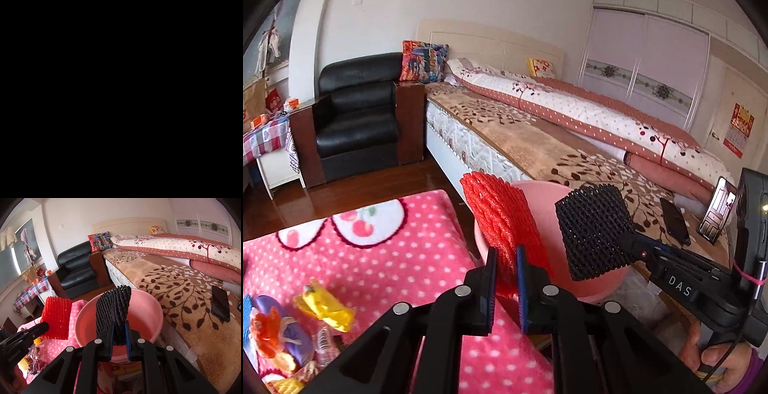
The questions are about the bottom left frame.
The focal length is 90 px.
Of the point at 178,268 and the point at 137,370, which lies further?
the point at 178,268

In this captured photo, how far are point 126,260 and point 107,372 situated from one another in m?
0.676

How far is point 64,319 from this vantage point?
0.480 feet

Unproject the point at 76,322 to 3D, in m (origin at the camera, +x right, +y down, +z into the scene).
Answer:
(-0.115, 0.057, 0.222)

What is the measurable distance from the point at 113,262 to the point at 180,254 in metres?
0.522

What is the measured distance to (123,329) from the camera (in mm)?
117

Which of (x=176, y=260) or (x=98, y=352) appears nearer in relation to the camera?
(x=98, y=352)

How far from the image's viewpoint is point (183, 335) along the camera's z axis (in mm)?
171

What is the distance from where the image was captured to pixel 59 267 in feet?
5.126

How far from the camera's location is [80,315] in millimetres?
246

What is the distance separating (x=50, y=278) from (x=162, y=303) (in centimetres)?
146.3

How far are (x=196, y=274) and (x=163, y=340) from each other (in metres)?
0.311

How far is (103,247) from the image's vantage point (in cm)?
144.7

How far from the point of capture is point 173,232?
1.732 meters

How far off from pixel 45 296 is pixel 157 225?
278.6 centimetres

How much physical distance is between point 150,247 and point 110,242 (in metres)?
1.221

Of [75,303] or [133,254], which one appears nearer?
[75,303]

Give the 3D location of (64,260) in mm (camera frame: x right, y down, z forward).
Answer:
(-1058, -775, 1433)

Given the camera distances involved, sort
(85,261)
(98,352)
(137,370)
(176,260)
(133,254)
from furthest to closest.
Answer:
1. (85,261)
2. (133,254)
3. (176,260)
4. (137,370)
5. (98,352)

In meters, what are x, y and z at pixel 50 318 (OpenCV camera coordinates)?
(-0.127, 0.033, 0.134)

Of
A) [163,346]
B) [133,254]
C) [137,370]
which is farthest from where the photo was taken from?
[133,254]

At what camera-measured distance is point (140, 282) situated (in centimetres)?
37.4

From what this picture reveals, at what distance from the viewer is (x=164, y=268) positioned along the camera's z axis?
37.4 cm
